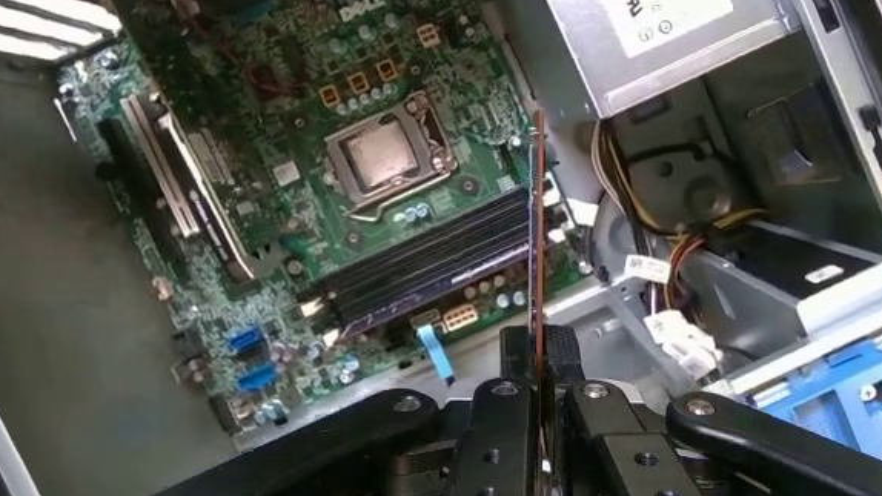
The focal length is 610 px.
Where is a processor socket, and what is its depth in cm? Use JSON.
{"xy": [392, 152], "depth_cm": 35.4}
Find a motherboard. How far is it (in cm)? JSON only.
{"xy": [311, 155], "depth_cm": 35.8}
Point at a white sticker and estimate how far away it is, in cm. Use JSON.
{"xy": [646, 267], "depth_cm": 34.0}
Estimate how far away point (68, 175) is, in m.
0.332
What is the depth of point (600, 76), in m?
0.218
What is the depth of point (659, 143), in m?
0.372
